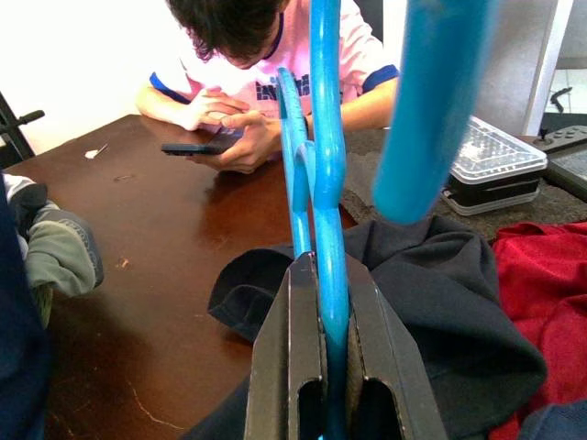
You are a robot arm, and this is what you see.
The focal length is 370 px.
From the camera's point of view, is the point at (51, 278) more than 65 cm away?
no
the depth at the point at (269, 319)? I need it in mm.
77 mm
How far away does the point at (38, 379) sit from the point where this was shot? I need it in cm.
24.5 cm
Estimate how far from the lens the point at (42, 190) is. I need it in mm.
356 mm
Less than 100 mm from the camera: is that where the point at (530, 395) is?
no
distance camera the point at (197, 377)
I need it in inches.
10.9 in
